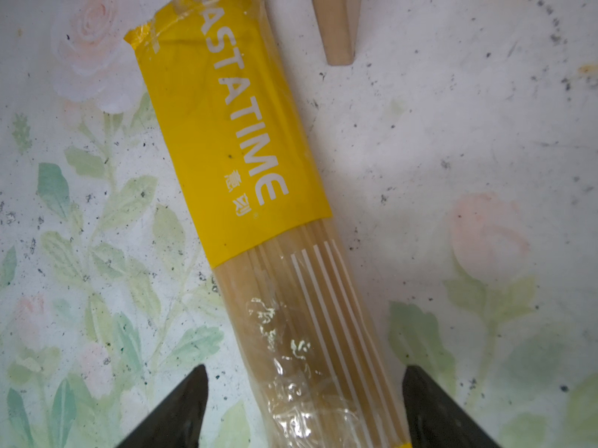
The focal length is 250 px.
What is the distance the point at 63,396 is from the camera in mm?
198

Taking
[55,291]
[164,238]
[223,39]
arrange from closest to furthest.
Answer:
[223,39]
[164,238]
[55,291]

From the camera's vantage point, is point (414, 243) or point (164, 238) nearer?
point (414, 243)

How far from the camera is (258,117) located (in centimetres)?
13.1

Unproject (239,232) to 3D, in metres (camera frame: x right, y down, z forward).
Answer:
(-0.030, 0.004, 0.127)

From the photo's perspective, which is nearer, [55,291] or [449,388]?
[449,388]

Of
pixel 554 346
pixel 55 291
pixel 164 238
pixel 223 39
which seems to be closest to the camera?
pixel 554 346

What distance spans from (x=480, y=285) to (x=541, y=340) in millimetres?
35

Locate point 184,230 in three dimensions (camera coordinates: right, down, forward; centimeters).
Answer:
(-7.8, 0.5, 17.5)

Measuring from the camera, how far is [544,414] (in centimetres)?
11.1

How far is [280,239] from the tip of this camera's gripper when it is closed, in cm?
5.6

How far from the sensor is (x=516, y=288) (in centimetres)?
11.8

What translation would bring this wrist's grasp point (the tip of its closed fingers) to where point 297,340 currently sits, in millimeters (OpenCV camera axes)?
(-2, -5, 21)

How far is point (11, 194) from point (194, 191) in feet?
0.69

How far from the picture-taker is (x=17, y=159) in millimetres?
228

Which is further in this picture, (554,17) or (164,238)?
(164,238)

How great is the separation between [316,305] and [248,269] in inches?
1.47

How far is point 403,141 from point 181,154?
0.12 m

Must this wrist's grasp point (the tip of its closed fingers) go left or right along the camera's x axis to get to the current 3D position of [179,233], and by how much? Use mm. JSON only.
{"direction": "left", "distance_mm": 83}

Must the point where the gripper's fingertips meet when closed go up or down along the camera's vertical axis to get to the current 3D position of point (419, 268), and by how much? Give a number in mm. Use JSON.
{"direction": "up", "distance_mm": 33}

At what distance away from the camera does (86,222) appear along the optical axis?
0.659 ft

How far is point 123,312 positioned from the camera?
18.6 centimetres

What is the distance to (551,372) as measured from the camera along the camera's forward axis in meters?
0.11

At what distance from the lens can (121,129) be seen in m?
0.20

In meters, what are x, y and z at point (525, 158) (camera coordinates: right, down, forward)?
(0.111, -0.030, 0.121)

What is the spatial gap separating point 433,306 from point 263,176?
108 millimetres

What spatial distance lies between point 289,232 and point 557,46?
0.502 feet
